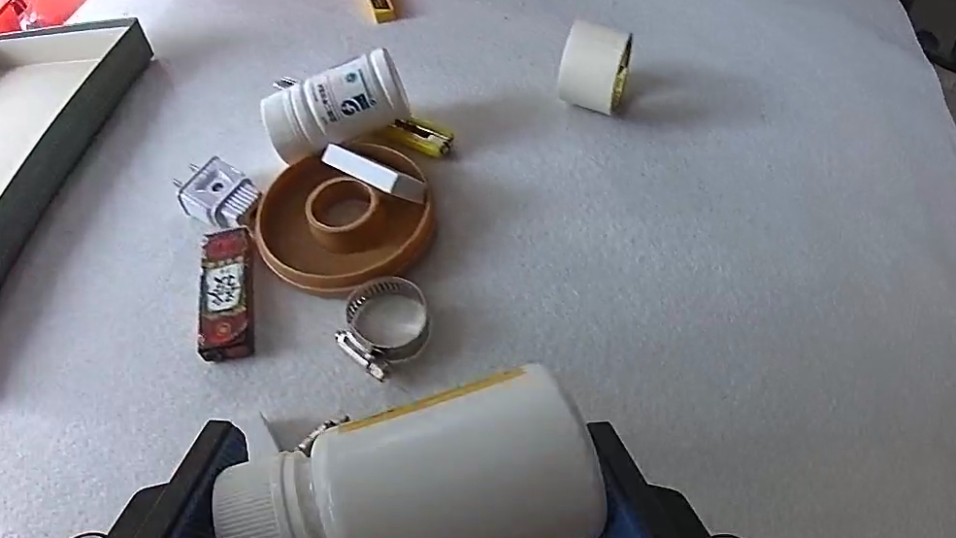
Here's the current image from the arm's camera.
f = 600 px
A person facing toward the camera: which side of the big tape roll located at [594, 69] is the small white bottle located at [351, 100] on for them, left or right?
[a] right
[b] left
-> [a] right
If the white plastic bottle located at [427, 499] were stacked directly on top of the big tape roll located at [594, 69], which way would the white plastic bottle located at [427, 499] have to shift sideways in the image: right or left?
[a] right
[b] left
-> [a] right
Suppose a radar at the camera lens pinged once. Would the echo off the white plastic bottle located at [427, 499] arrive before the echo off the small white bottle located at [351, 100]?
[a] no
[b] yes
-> [b] yes
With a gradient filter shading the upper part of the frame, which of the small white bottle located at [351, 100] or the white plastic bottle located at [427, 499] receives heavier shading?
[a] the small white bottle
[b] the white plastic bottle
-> [a] the small white bottle
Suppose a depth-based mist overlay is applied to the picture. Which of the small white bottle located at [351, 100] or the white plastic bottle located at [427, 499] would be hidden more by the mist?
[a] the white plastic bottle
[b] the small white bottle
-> [b] the small white bottle
